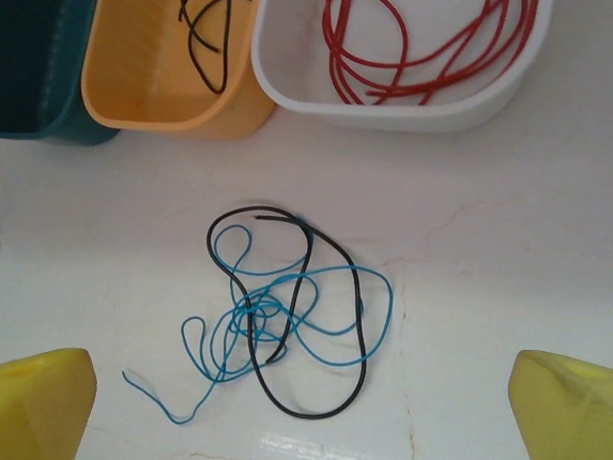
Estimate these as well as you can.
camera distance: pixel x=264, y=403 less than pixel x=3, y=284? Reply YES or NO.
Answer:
YES
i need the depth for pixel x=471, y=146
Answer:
25.8 centimetres
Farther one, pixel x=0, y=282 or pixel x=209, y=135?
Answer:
Pixel x=0, y=282
